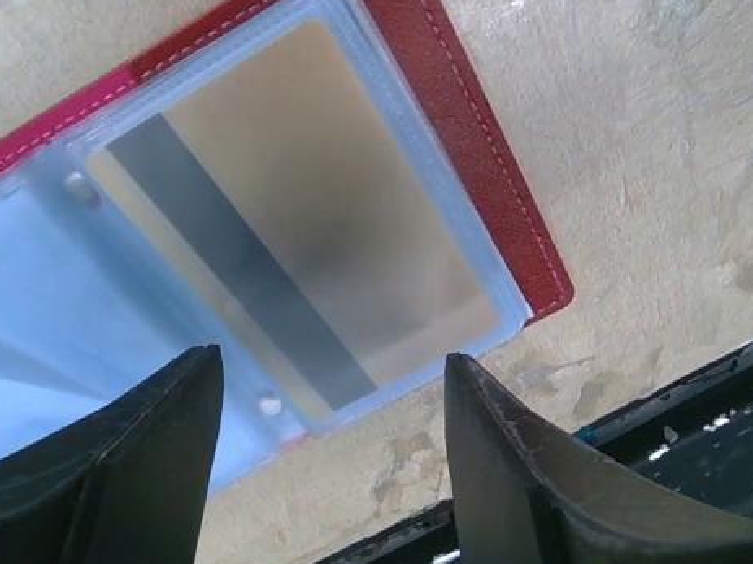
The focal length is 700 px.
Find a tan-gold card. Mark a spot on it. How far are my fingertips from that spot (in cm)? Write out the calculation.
Where the fingertips would meet: at (330, 365), depth ≈ 14.8 cm
Tan-gold card: at (319, 228), depth ≈ 15.9 cm
Ahead = object depth - fingertip depth = 15.9 - 14.8 = 1.1 cm
Right of the fingertips ≈ -0.3 cm
Down from the fingertips ≈ -2.9 cm
Straight-line distance = sqrt(ahead^2 + right^2 + down^2) = sqrt(1.1^2 + (-0.3)^2 + (-2.9)^2) = 3.1 cm
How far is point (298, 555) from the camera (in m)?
0.218
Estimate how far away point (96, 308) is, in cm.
15.6
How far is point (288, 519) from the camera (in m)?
0.209
